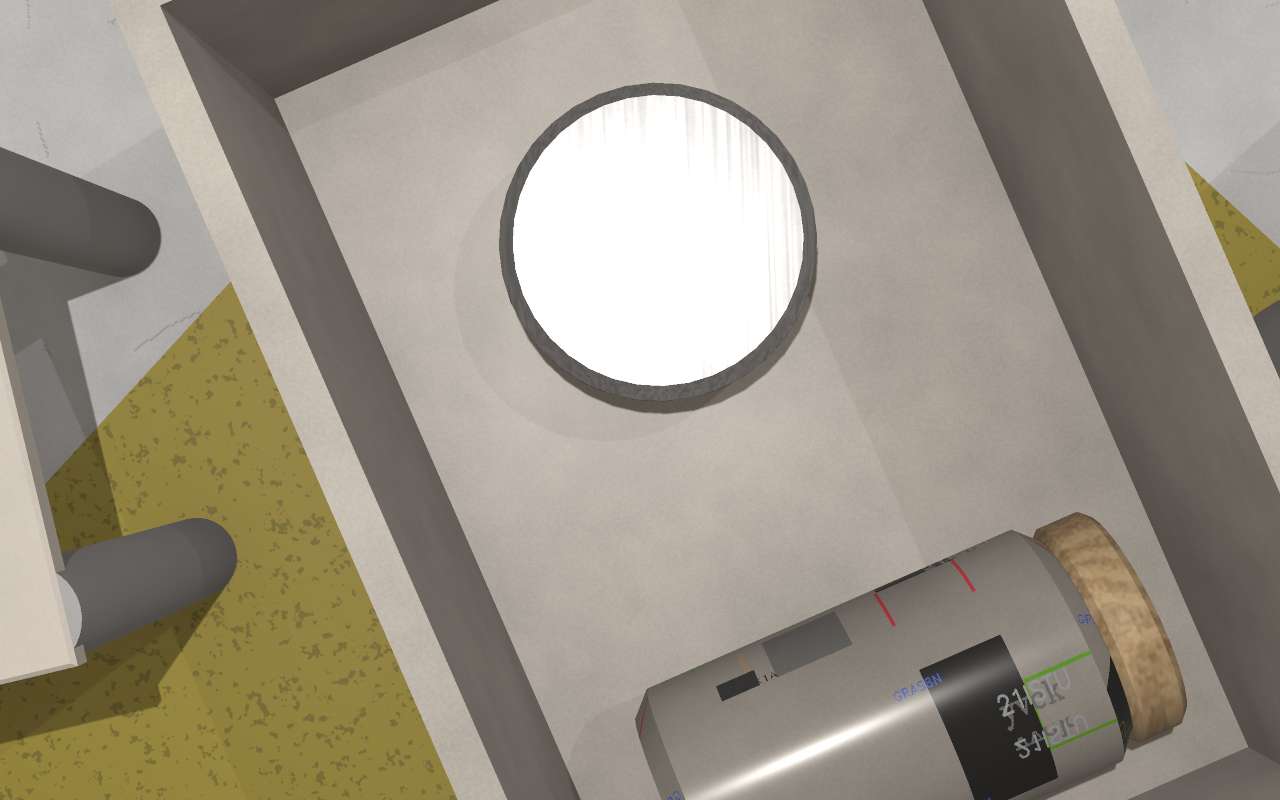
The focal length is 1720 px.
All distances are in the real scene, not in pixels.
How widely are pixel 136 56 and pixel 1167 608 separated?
12.39 inches

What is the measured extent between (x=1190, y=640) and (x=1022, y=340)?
0.321 feet

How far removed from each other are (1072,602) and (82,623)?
0.772 ft

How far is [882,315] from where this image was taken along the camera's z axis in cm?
49.1

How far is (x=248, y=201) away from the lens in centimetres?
37.8

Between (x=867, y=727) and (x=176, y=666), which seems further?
(x=176, y=666)

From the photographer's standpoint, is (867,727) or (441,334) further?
(441,334)

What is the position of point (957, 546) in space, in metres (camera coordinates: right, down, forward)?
(0.090, 0.042, 0.491)

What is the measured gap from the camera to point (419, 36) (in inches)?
19.33

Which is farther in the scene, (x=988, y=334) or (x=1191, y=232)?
(x=988, y=334)

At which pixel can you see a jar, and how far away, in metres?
[932,684], 0.427 metres

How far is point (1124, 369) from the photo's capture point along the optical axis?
0.450 meters

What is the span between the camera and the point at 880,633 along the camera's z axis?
1.434 feet

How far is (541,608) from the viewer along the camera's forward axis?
49.1 cm

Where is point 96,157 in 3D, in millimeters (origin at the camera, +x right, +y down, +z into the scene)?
(-156, -70, 496)

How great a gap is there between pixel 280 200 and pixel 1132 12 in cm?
24.9

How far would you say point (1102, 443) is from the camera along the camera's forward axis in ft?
1.611

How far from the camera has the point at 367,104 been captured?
1.611ft
